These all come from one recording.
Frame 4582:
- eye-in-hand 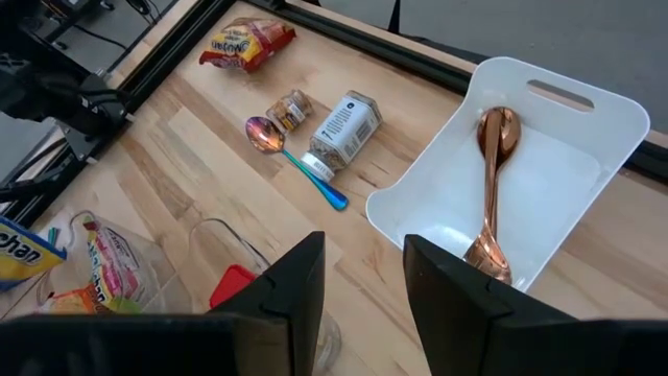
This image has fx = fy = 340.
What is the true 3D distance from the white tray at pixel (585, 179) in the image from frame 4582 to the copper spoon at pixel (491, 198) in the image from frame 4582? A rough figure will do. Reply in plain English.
It comes to 9 cm.
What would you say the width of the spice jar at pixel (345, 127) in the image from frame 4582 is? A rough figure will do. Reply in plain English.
Somewhere near 5 cm.
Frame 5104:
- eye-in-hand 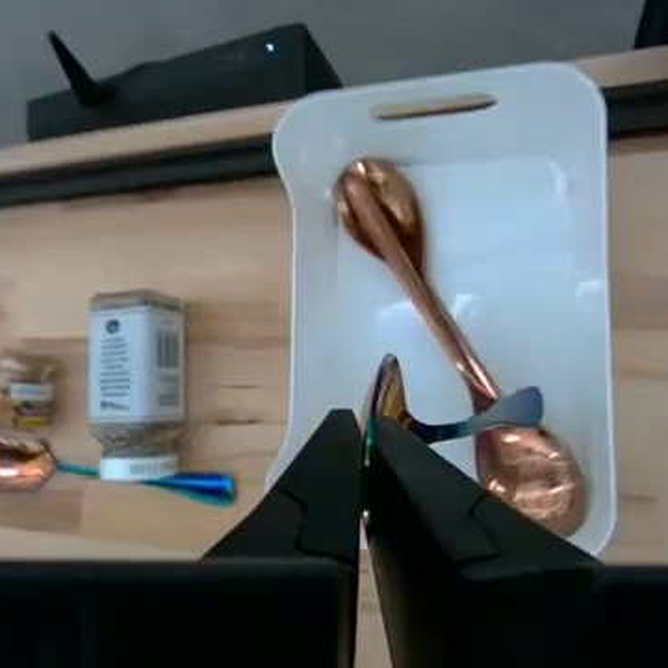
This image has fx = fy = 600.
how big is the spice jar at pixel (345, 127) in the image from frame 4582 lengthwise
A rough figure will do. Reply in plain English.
11 cm.
